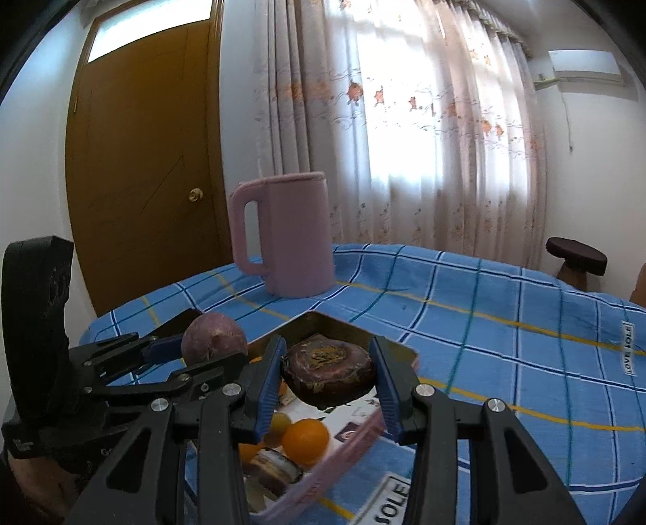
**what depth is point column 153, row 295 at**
roughly 15.6 inches

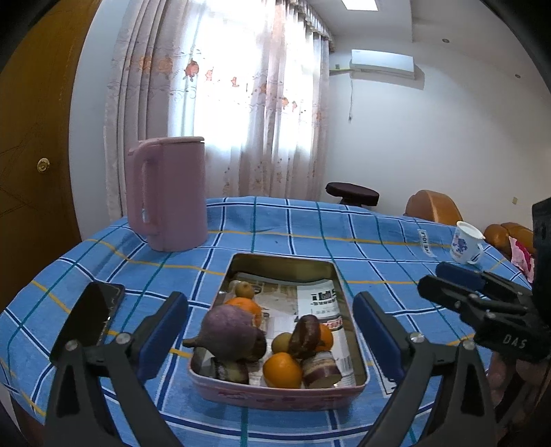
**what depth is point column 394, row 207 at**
roughly 89.4 inches

